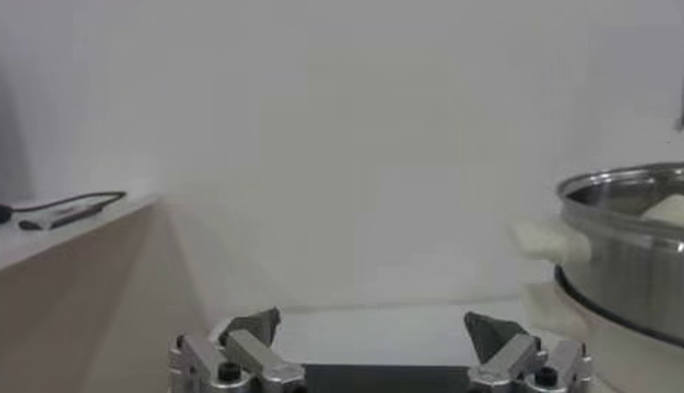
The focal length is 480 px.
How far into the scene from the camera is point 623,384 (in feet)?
1.061

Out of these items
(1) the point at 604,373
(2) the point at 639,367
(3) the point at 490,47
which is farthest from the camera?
(3) the point at 490,47

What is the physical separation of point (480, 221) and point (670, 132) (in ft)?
0.943

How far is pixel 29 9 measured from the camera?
71.7 centimetres

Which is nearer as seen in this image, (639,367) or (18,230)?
(639,367)

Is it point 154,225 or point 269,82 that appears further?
point 154,225

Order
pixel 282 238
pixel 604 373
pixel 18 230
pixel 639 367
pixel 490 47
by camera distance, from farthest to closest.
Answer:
pixel 282 238 → pixel 490 47 → pixel 18 230 → pixel 604 373 → pixel 639 367

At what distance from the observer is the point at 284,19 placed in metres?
0.682

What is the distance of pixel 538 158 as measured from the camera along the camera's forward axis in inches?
26.57

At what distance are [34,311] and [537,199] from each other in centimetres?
81.8

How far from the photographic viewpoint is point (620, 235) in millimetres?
303

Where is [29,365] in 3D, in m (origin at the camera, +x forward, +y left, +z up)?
(0.818, 0.527, -0.286)

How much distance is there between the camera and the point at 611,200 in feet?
1.477

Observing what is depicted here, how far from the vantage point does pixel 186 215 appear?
2.432ft

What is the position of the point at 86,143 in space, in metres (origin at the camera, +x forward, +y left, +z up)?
(0.740, 0.387, 0.080)

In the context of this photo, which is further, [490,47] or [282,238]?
[282,238]

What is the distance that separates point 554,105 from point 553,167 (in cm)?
8.6

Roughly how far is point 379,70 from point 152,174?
1.224 feet

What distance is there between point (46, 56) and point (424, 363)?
0.693 metres

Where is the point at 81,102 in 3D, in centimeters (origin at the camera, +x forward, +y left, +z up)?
(73.1, 39.1, 14.0)

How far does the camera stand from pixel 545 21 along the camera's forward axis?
64.7 cm

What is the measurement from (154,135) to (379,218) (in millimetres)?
358

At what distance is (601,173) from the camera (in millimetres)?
456
